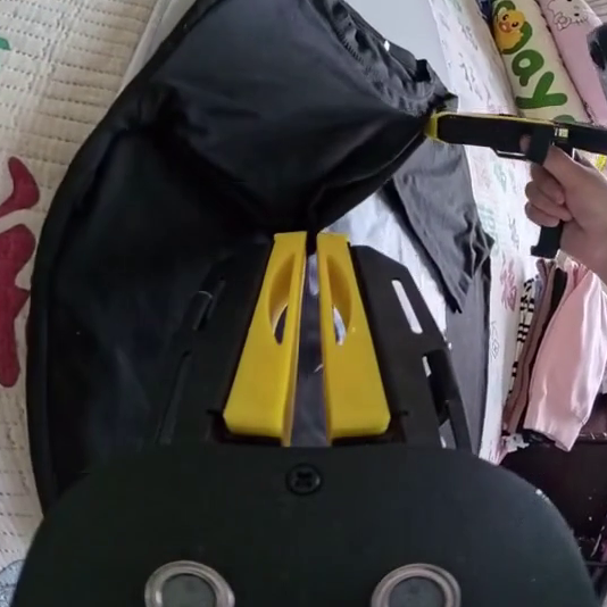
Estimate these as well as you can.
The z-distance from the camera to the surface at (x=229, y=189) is 186 mm.
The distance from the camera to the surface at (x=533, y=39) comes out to 761 mm.
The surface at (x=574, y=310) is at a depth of 545 mm.
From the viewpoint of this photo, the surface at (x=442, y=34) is 482 mm away.
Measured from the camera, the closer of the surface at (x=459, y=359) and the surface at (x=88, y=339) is the surface at (x=88, y=339).
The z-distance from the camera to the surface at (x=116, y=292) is 152 mm.
